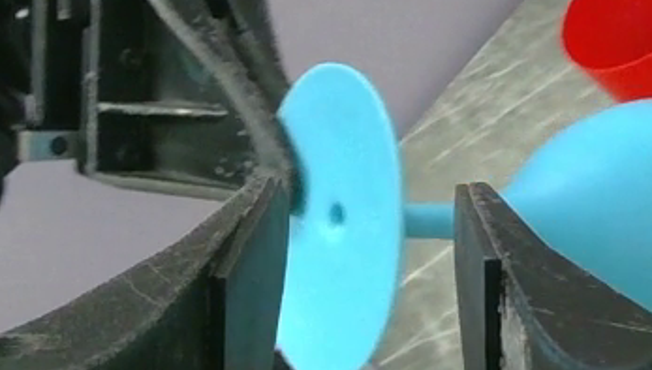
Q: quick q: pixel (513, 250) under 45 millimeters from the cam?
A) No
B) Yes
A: A
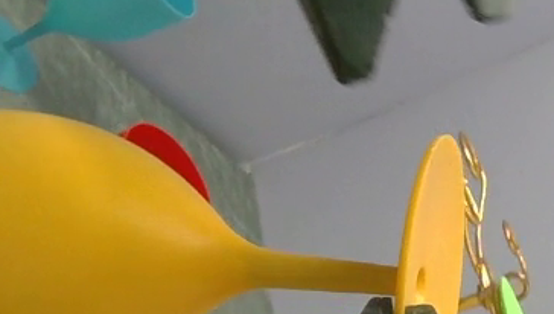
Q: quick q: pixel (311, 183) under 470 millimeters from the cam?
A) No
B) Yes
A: A
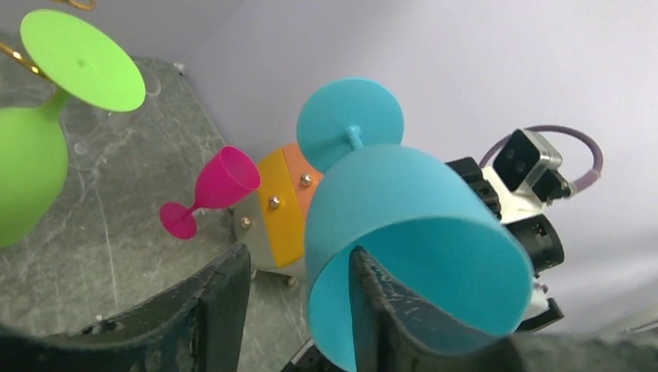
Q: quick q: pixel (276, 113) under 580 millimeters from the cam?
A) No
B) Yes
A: A
